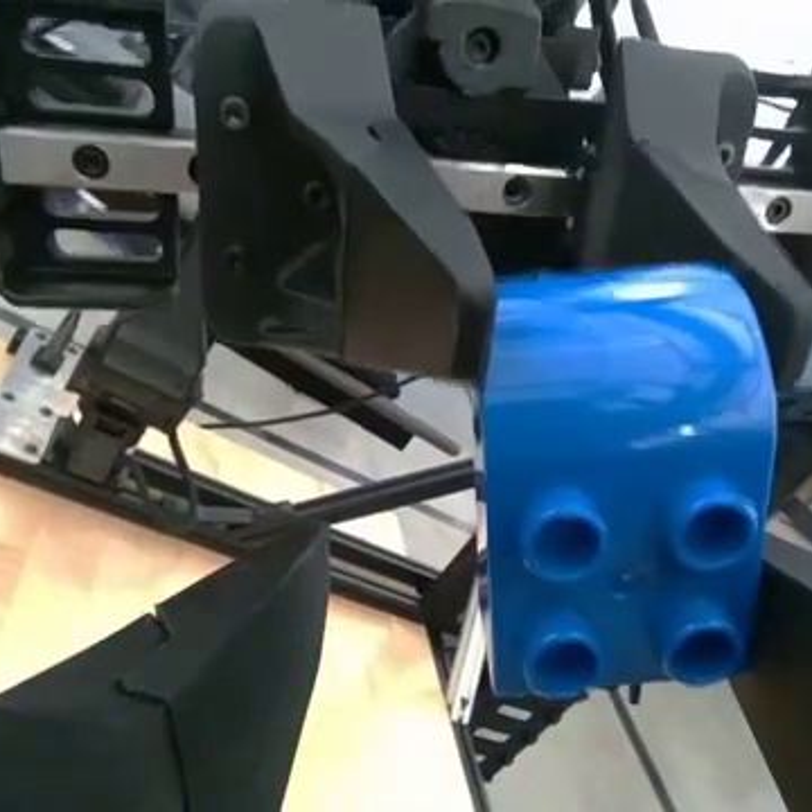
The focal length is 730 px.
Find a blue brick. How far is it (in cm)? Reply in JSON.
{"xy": [625, 409], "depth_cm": 7.9}
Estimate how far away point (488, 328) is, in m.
0.085
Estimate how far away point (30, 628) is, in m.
0.463
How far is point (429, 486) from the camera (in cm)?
64.7
